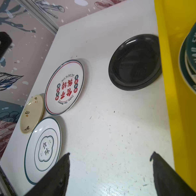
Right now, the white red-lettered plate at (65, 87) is 14.5 inches from the gripper tips.
